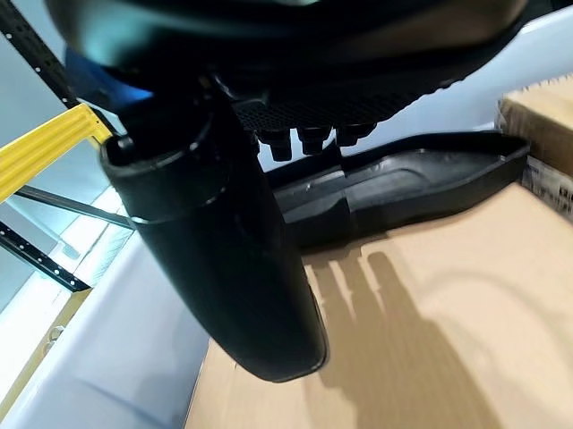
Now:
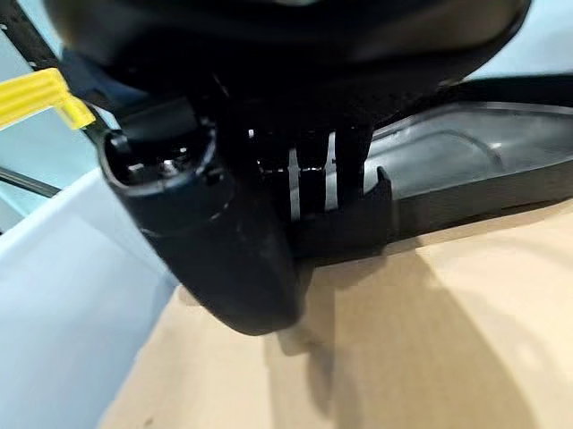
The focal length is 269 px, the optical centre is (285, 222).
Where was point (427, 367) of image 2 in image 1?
[409, 317]
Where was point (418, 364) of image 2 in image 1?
[404, 316]
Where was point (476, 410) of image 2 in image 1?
[434, 335]
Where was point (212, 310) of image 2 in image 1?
on the gripper
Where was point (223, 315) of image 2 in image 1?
on the gripper
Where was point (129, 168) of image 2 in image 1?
on the gripper
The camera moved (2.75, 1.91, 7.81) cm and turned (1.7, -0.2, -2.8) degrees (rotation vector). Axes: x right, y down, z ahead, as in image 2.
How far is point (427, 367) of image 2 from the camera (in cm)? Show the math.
Same point in image 1: (409, 317)
Lens distortion: small
Without the rotation = (409, 317) rotated by (-1.7, 0.2, 2.8) degrees = (407, 332)
Shift in y = 332 − 367 = -35 px
Pixels from centre = 332 − 222 = 110 px
Depth = (focal length × move down − pixels from centre × move ahead) / shift = (269 × 1.91 − 110 × 7.81) / (-35) = (513.79 − 859.1) / (-35) = -345.31 / (-35) = 9.9 cm
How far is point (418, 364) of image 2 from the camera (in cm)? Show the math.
Same point in image 1: (404, 316)
Lens distortion: small
Without the rotation = (404, 316) rotated by (-1.7, 0.2, 2.8) degrees = (401, 331)
Shift in y = 331 − 364 = -33 px
Pixels from centre = 331 − 222 = 109 px
Depth = (focal length × move down − pixels from centre × move ahead) / shift = (269 × 1.91 − 109 × 7.81) / (-33) = (513.79 − 851.29) / (-33) = -337.5 / (-33) = 10.2 cm
